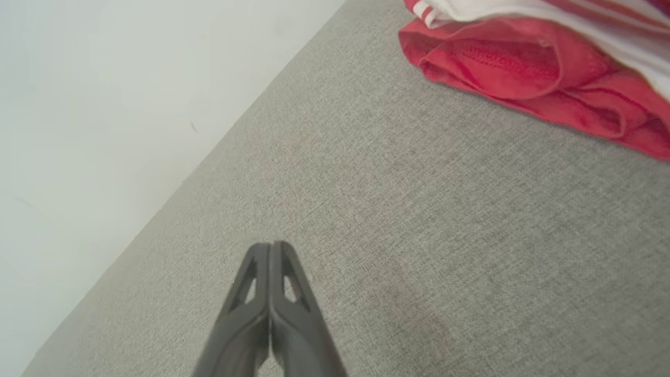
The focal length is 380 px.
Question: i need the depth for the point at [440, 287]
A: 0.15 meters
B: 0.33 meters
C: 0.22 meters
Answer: A

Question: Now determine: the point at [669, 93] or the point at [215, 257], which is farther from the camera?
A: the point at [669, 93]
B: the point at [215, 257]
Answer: B

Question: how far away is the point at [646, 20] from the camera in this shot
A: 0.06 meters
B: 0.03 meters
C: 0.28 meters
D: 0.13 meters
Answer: D

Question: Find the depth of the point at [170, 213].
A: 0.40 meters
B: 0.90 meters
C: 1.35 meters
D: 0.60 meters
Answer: A

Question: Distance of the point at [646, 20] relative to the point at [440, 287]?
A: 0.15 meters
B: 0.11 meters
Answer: B

